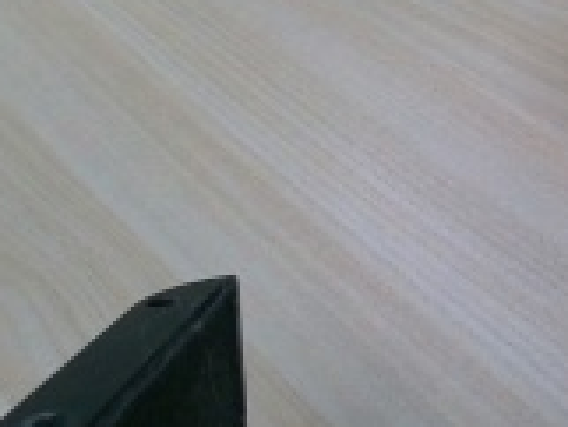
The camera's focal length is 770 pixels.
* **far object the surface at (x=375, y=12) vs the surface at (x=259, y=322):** the surface at (x=375, y=12)
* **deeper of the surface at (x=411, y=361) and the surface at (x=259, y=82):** the surface at (x=259, y=82)
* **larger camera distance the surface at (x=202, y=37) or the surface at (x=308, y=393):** the surface at (x=202, y=37)
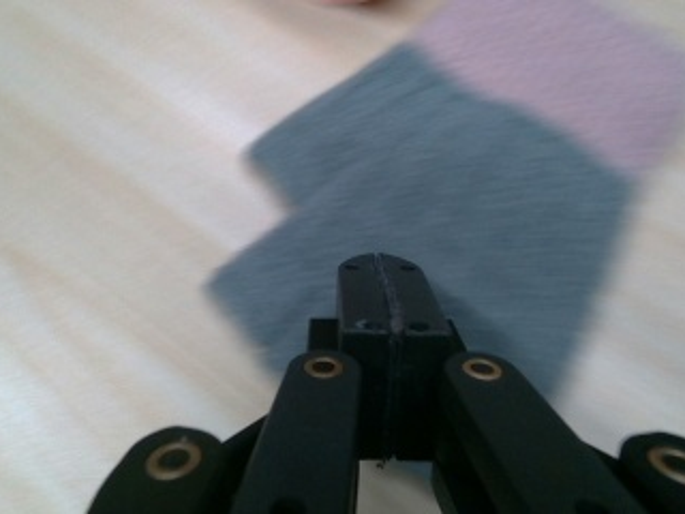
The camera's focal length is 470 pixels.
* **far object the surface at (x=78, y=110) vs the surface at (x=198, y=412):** the surface at (x=78, y=110)
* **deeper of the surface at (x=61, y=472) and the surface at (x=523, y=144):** the surface at (x=523, y=144)
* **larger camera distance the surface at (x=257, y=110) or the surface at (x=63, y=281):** the surface at (x=257, y=110)
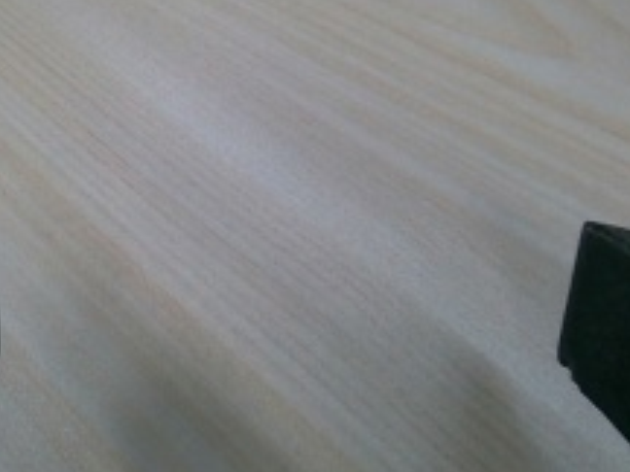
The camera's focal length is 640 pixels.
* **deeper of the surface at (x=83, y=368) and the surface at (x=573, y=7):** the surface at (x=573, y=7)
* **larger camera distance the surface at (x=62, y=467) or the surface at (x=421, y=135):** the surface at (x=421, y=135)
